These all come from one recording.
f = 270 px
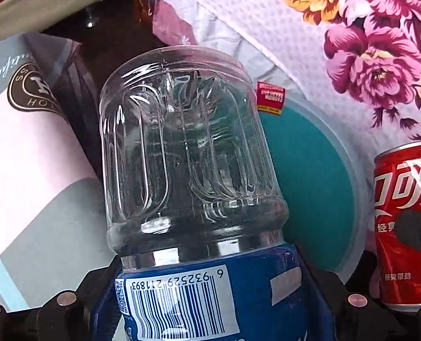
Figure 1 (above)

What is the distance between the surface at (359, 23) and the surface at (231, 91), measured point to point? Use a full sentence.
Between the surface at (359, 23) and the surface at (231, 91), the distance is 25.9 cm.
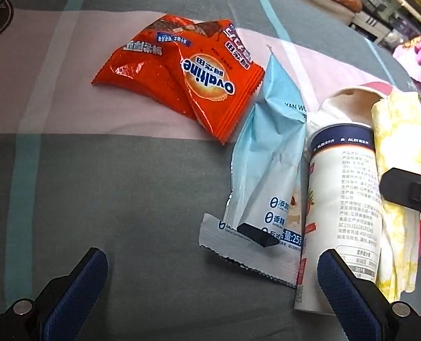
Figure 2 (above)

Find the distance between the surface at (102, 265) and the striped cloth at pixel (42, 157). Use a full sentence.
Taking depth into account, the surface at (102, 265) and the striped cloth at pixel (42, 157) are 7.0 cm apart.
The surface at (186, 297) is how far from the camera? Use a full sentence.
The surface at (186, 297) is at a depth of 12.4 cm.
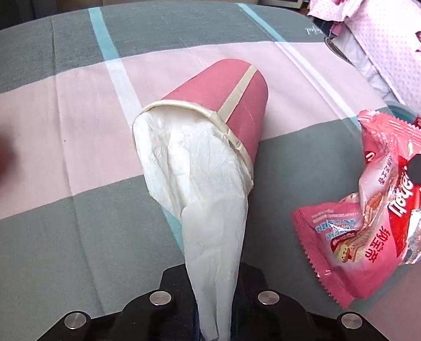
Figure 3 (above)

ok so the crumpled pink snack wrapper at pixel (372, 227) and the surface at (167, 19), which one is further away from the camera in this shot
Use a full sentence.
Comparing how far the crumpled pink snack wrapper at pixel (372, 227) and the surface at (167, 19) are from the camera, the farther is the surface at (167, 19).
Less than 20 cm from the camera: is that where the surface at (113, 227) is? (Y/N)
Y
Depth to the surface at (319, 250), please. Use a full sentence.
Looking through the camera, the surface at (319, 250) is about 14.1 cm away.
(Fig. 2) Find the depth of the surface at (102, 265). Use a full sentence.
The distance from the camera to the surface at (102, 265) is 10.5 cm.
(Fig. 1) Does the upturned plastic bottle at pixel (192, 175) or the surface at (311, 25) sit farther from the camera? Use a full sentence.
Out of the upturned plastic bottle at pixel (192, 175) and the surface at (311, 25), the one further from the camera is the surface at (311, 25).
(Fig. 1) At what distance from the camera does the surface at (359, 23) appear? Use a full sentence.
Judging by eye, the surface at (359, 23) is 23.7 cm from the camera.
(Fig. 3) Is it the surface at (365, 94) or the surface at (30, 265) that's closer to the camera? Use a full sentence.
For the surface at (365, 94) versus the surface at (30, 265), closer to the camera is the surface at (30, 265).
